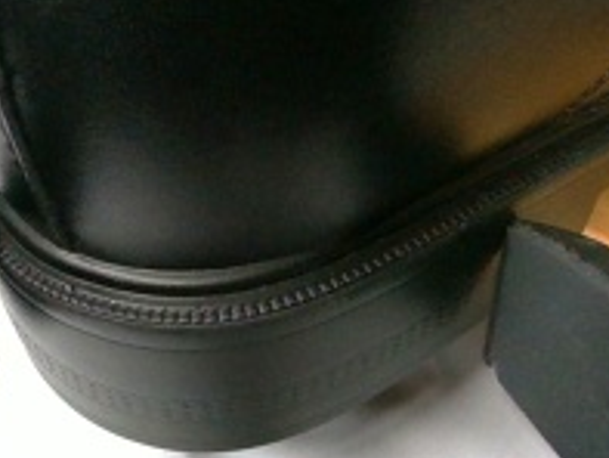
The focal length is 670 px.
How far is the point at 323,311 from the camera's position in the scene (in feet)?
0.261

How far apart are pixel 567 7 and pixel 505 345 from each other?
4.3 centimetres

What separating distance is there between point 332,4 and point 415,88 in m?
0.017

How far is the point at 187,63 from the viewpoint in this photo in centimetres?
6.8

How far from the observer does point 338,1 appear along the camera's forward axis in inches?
2.66

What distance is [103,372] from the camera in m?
0.093

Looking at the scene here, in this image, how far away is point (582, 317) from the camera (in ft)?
0.271

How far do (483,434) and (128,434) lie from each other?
0.223ft

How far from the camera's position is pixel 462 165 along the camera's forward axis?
8.3 centimetres

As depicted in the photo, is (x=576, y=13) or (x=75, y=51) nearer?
(x=75, y=51)

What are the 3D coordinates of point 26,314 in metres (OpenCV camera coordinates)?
(-0.036, 0.011, 0.083)

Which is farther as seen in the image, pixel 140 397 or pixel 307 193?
pixel 140 397

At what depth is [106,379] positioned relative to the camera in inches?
3.74

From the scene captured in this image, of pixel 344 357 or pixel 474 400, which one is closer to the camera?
pixel 344 357

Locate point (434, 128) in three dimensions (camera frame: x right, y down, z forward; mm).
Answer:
(13, -11, 74)

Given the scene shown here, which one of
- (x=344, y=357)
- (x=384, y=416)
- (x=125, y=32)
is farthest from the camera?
(x=384, y=416)

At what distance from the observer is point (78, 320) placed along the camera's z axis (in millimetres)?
77

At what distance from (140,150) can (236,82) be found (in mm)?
14

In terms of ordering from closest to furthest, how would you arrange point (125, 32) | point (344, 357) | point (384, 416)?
point (125, 32) < point (344, 357) < point (384, 416)

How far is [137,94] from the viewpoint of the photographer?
0.070 metres

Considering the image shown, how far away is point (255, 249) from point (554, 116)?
0.132ft

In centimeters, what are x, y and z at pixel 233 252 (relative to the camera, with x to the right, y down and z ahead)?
(-0.8, 0.3, 7.5)
